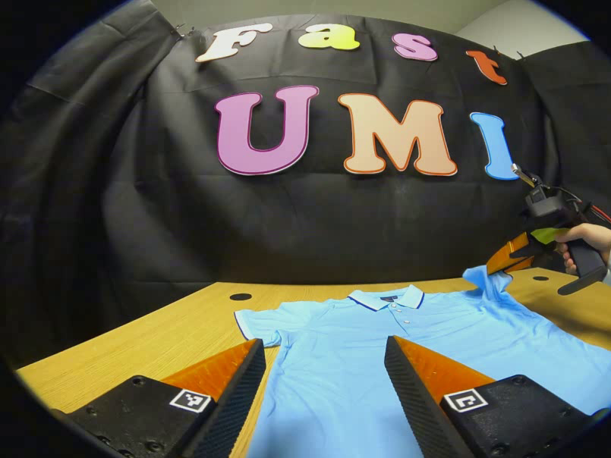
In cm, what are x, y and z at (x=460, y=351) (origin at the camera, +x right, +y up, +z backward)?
(18.0, -16.4, -20.9)

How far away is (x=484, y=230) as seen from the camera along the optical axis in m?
0.610

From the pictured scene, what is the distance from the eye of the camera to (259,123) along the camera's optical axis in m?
0.671

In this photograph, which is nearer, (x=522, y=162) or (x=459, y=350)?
(x=459, y=350)

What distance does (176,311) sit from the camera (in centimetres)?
42.5

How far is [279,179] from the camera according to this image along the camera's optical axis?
0.673m

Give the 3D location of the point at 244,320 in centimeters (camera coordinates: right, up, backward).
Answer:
(-10.4, -17.0, -36.9)

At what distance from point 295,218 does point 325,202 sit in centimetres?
9.9

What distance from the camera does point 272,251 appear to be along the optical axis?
69.2cm

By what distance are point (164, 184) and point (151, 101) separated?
0.448 meters

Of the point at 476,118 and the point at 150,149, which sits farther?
the point at 150,149

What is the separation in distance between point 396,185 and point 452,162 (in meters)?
0.211

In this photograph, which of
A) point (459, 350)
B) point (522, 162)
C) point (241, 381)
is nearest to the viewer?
point (241, 381)

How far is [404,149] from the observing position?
0.627 metres

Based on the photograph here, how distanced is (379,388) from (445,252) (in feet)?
1.910

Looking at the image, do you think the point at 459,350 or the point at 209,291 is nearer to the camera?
the point at 459,350

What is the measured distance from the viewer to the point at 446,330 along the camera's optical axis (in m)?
0.274

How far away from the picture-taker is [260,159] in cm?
67.0

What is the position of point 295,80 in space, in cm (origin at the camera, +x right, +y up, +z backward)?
(-4.5, 54.9, -65.5)

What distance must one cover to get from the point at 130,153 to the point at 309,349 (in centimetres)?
95.6

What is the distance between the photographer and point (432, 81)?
2.048 ft

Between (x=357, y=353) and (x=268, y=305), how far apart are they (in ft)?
0.933

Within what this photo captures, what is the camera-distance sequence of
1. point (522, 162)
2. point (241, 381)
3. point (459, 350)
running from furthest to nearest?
point (522, 162) > point (459, 350) > point (241, 381)
